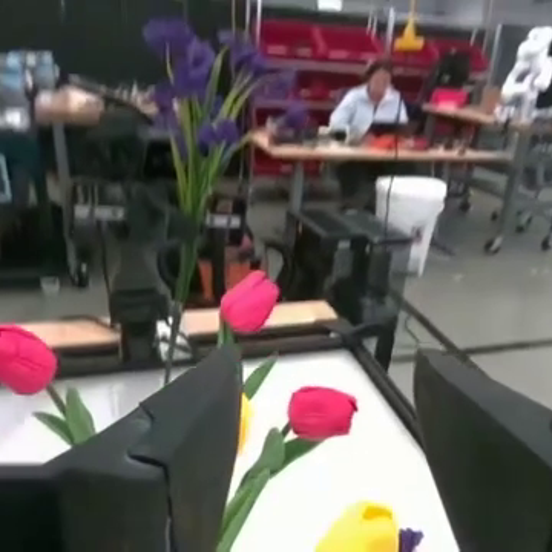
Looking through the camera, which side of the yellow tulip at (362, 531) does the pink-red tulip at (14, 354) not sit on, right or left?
right
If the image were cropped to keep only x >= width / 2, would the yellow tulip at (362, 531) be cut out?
no
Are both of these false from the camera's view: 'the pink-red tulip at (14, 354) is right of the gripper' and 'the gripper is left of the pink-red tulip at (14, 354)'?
yes
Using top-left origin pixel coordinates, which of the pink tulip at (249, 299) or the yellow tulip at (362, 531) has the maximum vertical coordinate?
the yellow tulip
